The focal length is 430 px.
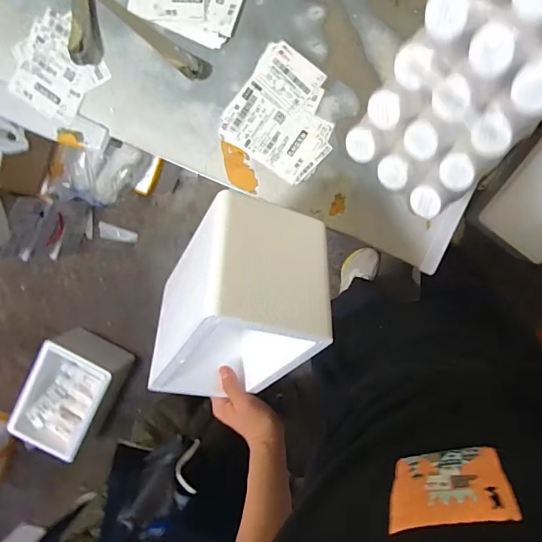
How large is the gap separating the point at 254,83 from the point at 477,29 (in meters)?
0.338

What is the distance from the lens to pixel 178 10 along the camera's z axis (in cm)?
61.4

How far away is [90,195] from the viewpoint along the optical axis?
1232 millimetres

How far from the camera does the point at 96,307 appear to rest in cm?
158.5

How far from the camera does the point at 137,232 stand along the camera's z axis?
151.9cm

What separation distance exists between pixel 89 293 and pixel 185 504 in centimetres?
92.0

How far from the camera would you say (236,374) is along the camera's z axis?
22.79 inches

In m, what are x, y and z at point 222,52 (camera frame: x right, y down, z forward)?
(-0.063, -0.306, 0.620)

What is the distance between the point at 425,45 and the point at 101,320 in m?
1.453

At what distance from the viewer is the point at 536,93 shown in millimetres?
343

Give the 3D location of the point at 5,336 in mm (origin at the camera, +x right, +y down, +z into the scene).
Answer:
(-944, 241, 1705)

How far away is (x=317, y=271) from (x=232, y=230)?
0.309ft

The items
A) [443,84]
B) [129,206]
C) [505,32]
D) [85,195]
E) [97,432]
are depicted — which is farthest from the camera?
[97,432]

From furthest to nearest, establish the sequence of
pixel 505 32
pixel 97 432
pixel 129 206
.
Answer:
pixel 97 432, pixel 129 206, pixel 505 32

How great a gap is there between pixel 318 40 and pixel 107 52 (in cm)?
30.0

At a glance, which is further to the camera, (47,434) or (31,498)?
(31,498)

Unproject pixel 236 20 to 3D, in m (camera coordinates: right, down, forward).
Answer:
(-0.042, -0.344, 0.607)

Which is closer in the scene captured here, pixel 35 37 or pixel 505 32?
pixel 505 32

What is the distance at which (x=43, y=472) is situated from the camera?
164.2cm

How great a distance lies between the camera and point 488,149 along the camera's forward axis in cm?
39.5

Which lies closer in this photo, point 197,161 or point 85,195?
point 197,161

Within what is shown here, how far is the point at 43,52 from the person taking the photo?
0.665 m

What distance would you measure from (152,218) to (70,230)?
24.1 centimetres
